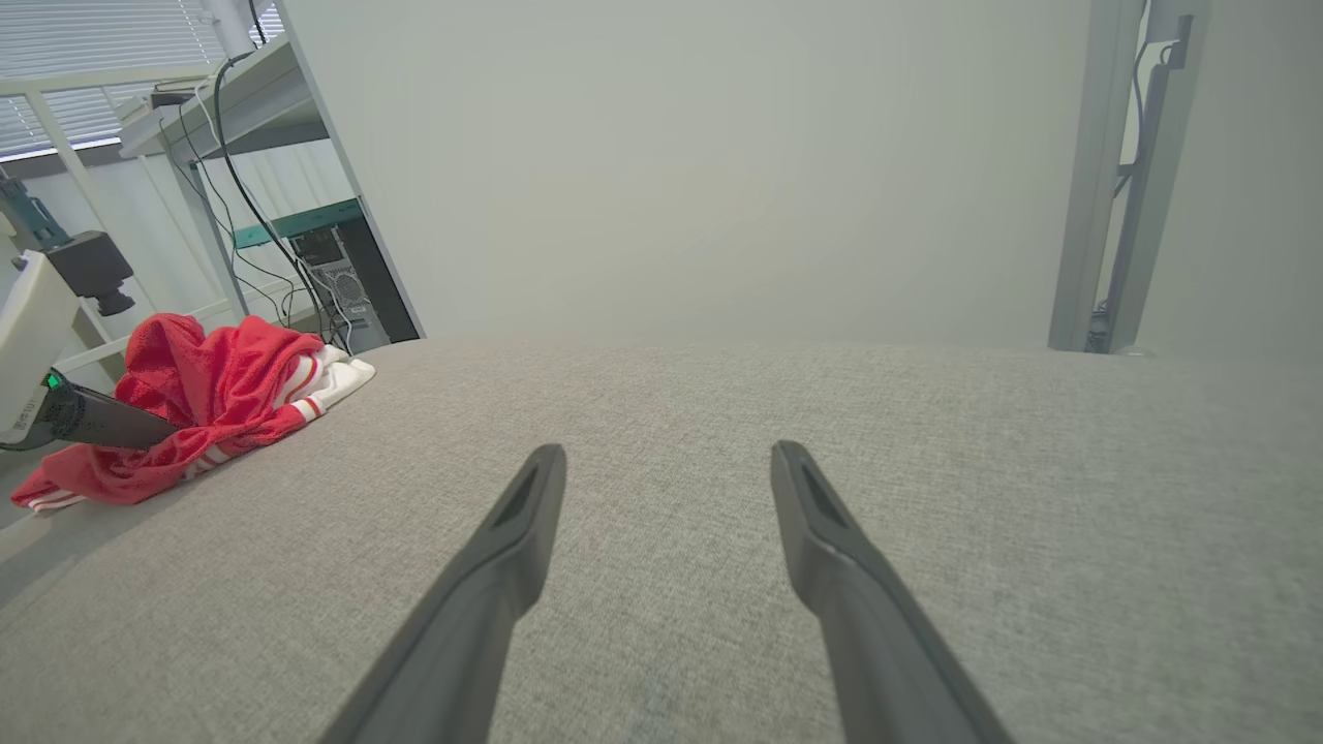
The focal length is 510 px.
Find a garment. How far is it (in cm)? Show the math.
Location: (206, 392)
Endpoints: (143, 322), (209, 470)
Apparent size = sqrt((209 - 143)^2 + (470 - 322)^2) = 162 px
True size ≈ 10.0 cm
Depth = focal length * true size / apparent size = 510 * 10.0 / 162 = 31.5 cm
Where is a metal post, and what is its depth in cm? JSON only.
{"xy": [1097, 176], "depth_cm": 41.4}
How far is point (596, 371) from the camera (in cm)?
32.5
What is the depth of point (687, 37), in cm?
51.3
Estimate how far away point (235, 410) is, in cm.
30.3
